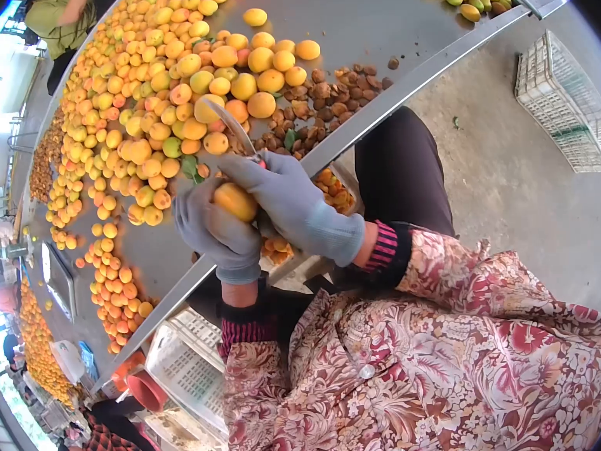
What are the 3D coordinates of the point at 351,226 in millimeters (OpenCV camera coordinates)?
(42, 1, 195)

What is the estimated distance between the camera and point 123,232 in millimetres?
460

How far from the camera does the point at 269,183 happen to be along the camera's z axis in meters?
0.193

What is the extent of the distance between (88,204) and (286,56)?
2.198ft

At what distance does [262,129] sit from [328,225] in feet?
0.849

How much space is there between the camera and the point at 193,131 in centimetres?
34.3

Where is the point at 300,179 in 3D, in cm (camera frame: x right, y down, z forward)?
(0.0, -4.2, 21.4)

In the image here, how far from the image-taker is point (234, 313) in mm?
264

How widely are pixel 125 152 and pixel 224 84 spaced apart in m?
0.247

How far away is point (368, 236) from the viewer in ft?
0.654

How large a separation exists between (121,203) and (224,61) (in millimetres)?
393

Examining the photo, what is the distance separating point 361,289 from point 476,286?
0.463ft

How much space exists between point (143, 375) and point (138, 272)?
630 millimetres

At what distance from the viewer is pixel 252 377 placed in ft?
0.814

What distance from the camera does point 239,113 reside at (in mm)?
333

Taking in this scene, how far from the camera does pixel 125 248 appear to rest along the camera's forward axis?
1.631 ft

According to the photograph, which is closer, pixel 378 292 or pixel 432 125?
pixel 378 292

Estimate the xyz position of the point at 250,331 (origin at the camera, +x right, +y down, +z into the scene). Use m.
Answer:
(-0.059, 0.127, 0.263)

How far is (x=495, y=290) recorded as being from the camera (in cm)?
13.9
